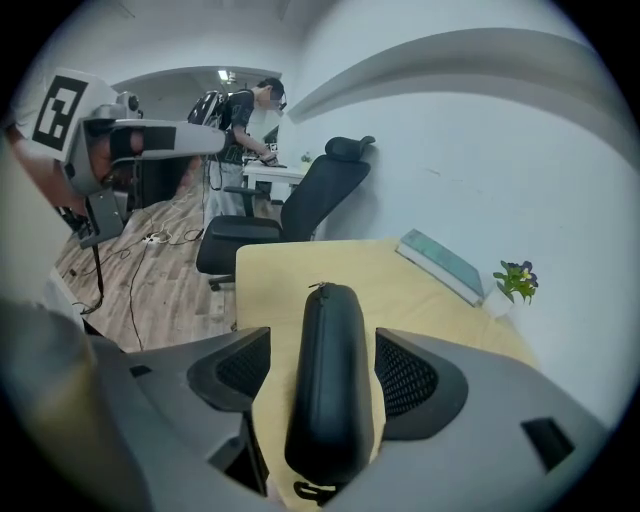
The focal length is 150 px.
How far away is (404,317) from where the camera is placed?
0.21m

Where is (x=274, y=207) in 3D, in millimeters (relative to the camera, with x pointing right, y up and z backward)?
(-825, 855, -2607)

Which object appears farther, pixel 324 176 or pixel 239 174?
pixel 239 174

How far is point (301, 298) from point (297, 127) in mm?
2493

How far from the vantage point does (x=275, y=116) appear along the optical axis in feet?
9.14

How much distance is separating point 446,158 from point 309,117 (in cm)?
172.3

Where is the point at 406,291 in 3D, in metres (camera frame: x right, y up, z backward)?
(0.164, -0.070, -0.259)

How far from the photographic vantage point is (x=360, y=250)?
0.34 metres

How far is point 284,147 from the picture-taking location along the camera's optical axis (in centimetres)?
214.0

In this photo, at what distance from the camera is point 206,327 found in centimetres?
74.9

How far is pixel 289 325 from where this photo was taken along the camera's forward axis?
17.0 centimetres

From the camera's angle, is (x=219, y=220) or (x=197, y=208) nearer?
(x=219, y=220)

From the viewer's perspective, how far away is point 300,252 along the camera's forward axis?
0.29 meters

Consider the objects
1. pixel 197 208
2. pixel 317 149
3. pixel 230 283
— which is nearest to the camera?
pixel 230 283

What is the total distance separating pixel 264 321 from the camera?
0.548ft

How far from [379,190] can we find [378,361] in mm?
786

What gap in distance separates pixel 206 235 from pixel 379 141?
1.03m
